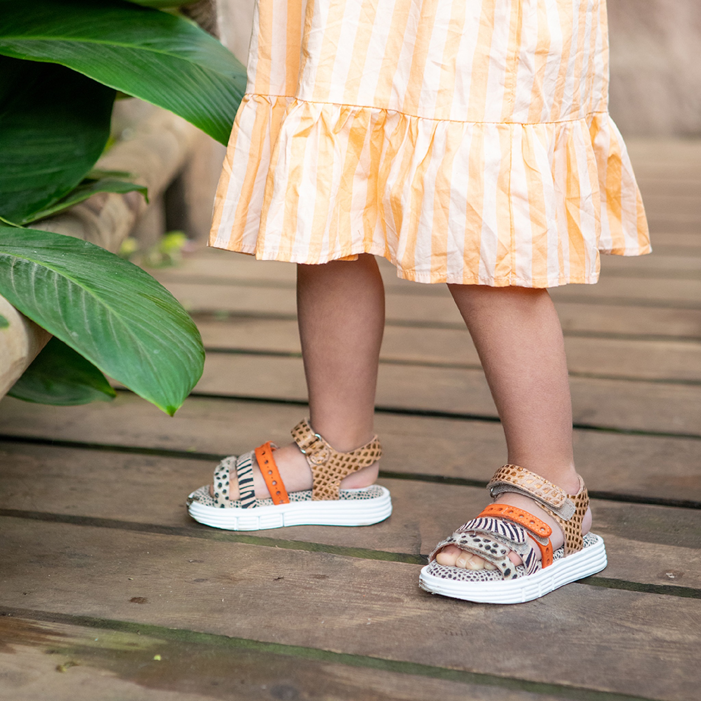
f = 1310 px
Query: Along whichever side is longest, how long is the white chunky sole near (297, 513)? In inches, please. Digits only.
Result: 6.7
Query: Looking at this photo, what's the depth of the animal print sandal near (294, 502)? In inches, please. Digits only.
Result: 44.9
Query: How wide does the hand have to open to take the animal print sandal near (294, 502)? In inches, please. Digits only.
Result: 3.3
